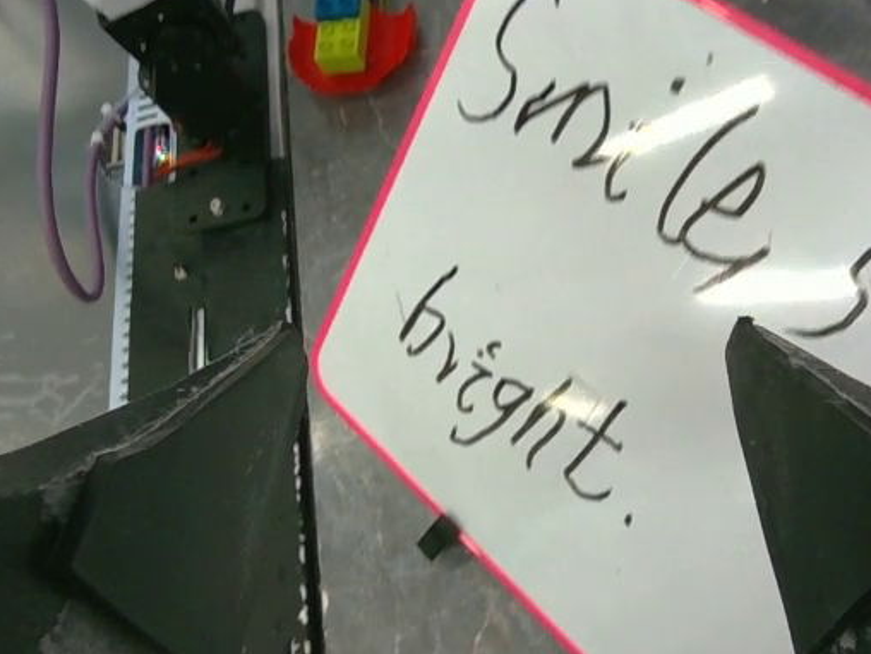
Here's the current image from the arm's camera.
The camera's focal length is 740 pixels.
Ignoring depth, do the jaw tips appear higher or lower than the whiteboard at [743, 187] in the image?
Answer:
Lower.
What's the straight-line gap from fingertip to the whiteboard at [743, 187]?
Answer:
About 179mm.
